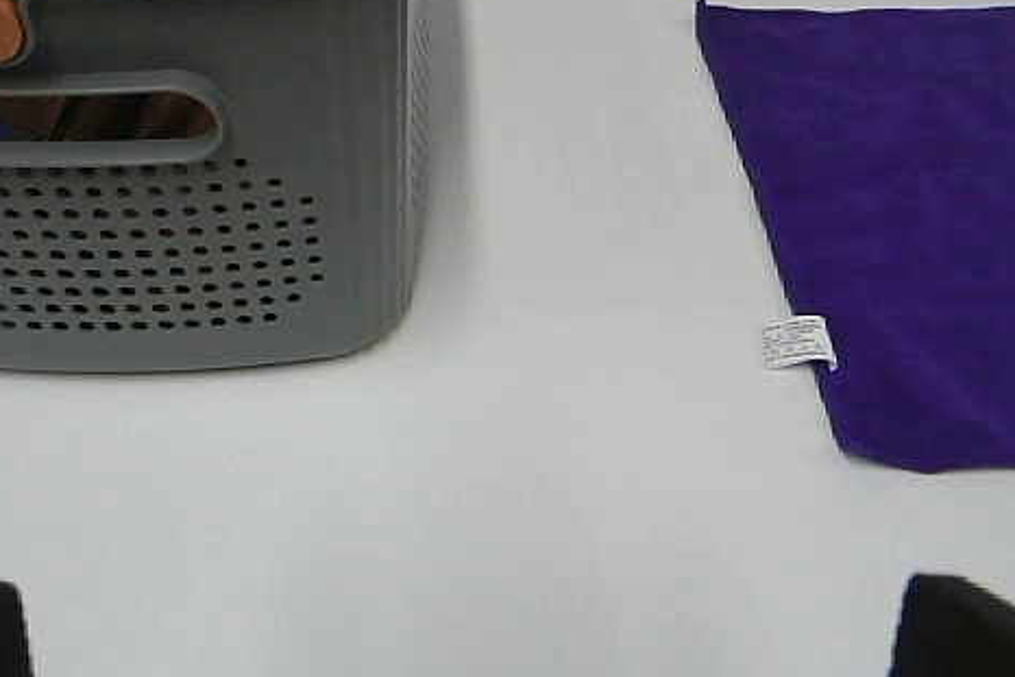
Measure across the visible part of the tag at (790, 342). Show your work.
Physical span ≈ 2.8 cm
Opposite edges: (763, 342), (830, 342)
Span in the image = 830 - 763 = 67 px
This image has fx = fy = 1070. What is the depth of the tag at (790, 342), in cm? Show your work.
Distance from the camera = focal length × physical span / span in the image = 1070 × 2.8 / 67 = 44.7 cm
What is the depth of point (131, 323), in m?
0.42
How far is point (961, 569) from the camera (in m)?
0.41
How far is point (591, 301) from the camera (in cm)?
48.6
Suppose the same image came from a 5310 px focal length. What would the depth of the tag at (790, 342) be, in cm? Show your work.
Distance from the camera = focal length × physical span / span in the image = 5310 × 2.8 / 67 = 221.9 cm
